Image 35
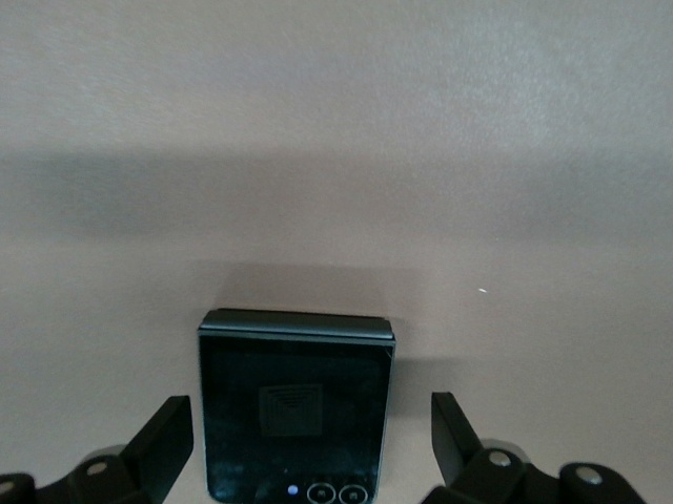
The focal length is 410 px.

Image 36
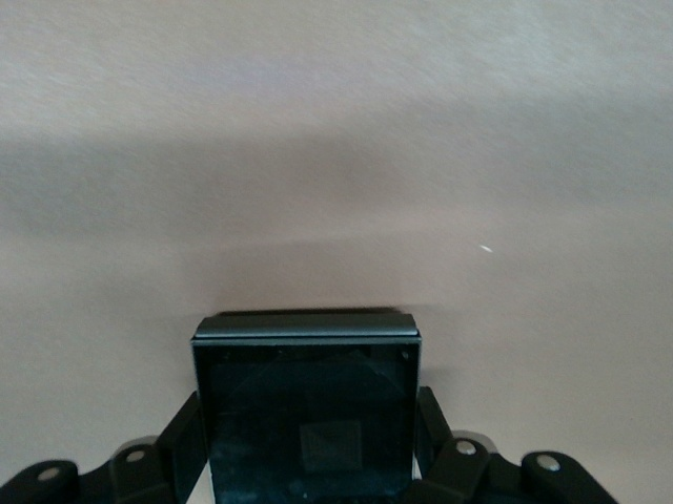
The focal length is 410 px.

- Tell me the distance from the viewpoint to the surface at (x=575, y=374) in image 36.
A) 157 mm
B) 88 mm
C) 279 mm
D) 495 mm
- A
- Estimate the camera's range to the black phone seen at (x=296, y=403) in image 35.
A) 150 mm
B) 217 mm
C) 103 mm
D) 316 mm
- A
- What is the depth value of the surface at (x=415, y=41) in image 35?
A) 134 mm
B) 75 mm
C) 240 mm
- A
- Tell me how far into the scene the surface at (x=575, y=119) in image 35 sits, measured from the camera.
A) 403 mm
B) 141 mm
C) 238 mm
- B
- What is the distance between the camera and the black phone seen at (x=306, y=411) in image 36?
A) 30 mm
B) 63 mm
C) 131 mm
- C
